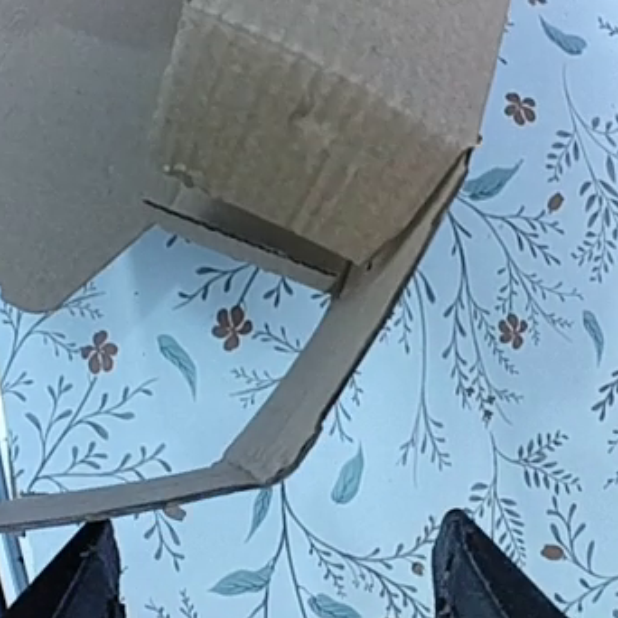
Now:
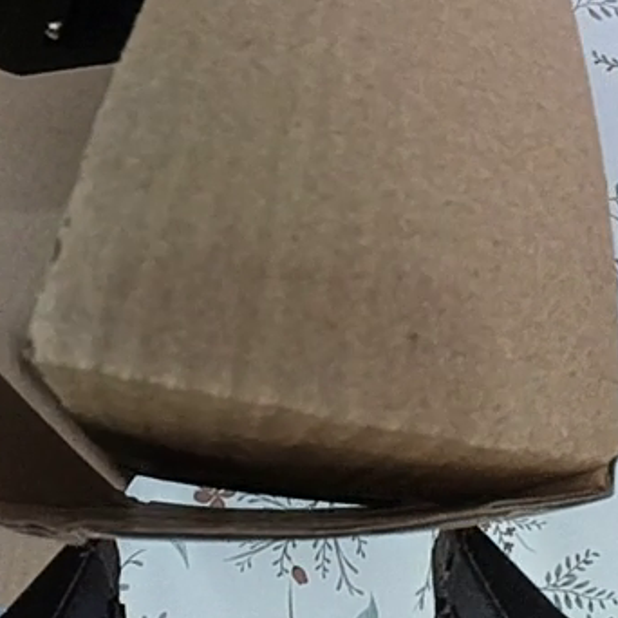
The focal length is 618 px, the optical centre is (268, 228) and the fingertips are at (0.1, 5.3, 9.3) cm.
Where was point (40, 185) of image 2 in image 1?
[131, 13]
